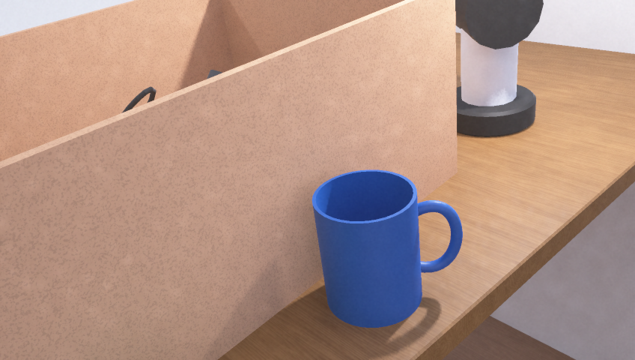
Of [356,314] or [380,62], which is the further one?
[380,62]

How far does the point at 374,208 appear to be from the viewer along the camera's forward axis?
51.6 cm

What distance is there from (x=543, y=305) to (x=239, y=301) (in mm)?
1084

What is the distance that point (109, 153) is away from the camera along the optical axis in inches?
13.88

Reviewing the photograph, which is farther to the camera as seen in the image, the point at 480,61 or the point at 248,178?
the point at 480,61

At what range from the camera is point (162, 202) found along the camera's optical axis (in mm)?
390

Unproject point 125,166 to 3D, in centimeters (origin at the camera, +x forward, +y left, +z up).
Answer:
(36.3, 12.2, 0.9)

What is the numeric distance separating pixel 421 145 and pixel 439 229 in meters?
0.09

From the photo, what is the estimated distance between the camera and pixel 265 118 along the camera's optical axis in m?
0.44

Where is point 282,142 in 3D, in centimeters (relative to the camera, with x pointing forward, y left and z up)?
(46.0, 2.8, 3.1)

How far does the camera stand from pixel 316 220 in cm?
46.0

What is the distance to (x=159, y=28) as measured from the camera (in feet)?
2.57

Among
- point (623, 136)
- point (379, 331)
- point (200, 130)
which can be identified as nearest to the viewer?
point (200, 130)

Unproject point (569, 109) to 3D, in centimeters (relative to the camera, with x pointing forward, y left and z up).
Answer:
(80.4, -35.6, 9.9)

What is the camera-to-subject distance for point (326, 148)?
0.50 metres

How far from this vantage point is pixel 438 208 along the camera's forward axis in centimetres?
46.4

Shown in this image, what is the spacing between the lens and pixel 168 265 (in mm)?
407

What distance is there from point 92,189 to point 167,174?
0.173 feet

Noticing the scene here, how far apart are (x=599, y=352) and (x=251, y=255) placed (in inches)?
44.03

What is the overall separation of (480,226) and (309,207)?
0.632 ft

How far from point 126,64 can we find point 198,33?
0.402ft

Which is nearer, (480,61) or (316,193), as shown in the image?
(316,193)

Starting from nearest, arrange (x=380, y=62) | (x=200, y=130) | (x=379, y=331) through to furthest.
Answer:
1. (x=200, y=130)
2. (x=379, y=331)
3. (x=380, y=62)
